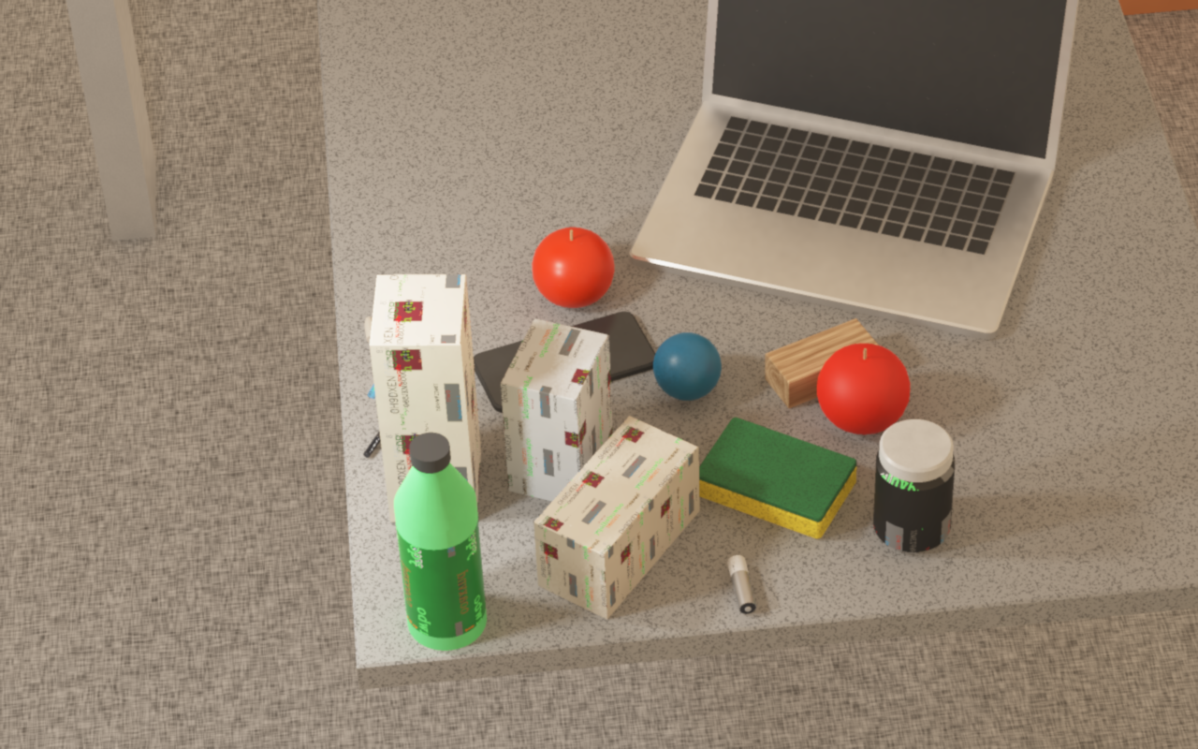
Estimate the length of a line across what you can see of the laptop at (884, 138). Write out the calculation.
Physical span ~ 32.7 cm
Edges: (702, 100), (1053, 174)
Apparent span = sqrt((1053 - 702)**2 + (174 - 100)**2) = 359 px
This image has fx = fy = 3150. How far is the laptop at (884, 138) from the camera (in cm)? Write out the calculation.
Depth = focal length * physical span / apparent span = 3150 * 32.7 / 359 = 286.9 cm
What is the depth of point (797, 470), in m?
2.527
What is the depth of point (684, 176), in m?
2.802
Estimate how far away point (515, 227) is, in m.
2.780
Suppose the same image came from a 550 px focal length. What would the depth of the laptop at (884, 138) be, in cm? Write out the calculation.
Depth = focal length * physical span / apparent span = 550 * 32.7 / 359 = 50.1 cm
